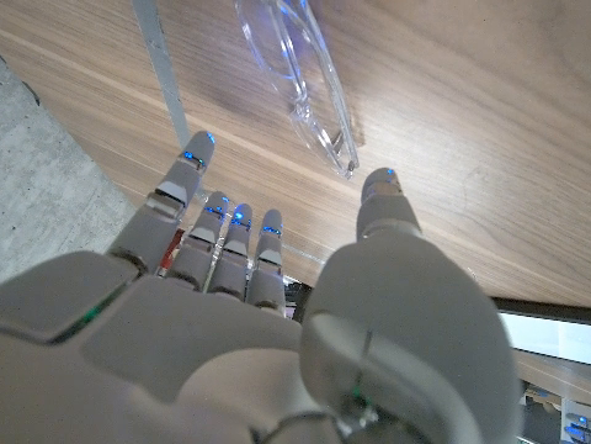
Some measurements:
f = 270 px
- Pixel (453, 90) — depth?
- 0.157 meters
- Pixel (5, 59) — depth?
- 0.285 meters
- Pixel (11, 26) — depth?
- 0.231 meters
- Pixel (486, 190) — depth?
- 0.214 meters
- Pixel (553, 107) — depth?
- 0.149 meters
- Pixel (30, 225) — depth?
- 0.403 meters
